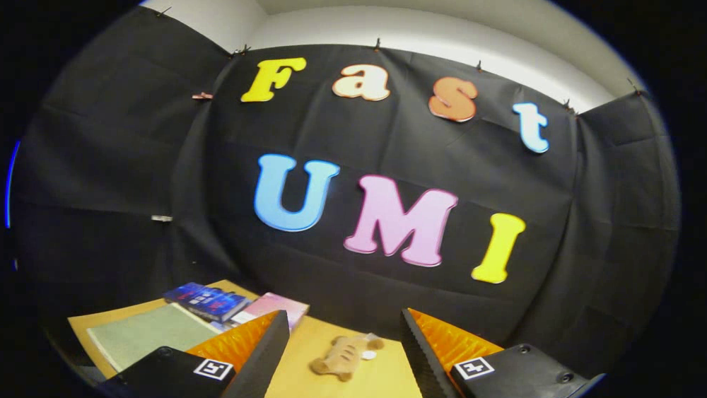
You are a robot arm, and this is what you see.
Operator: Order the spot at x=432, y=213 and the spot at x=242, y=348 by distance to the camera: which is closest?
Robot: the spot at x=242, y=348
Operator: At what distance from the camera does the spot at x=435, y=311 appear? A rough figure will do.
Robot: 27 in
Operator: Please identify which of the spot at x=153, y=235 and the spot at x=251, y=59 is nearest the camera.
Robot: the spot at x=153, y=235
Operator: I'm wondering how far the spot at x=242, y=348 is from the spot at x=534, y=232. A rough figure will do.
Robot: 36 in
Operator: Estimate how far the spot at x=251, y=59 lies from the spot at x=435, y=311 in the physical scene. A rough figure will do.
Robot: 68 in
